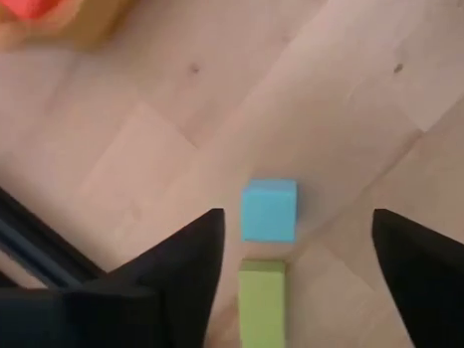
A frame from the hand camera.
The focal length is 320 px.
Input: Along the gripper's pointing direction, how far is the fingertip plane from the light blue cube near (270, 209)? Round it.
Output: ~6cm
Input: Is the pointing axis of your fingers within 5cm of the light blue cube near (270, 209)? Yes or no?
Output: Yes
